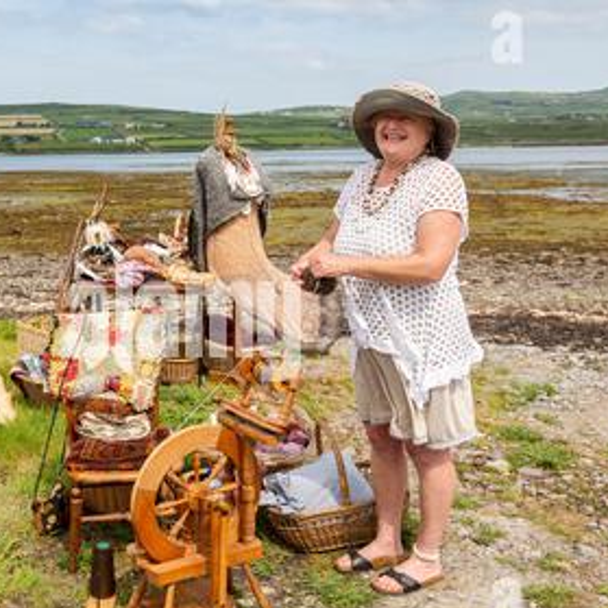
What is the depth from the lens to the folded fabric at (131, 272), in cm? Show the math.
Opposite edges: (115, 273), (151, 273)
Actual span parallel to the image plane ≈ 34.8 cm
Span in pixels = 151 − 115 = 36 px
Focal length ≈ 860 px
Depth = focal length × actual span / span in pixels = 860 × 34.8 / 36 = 831.3 cm
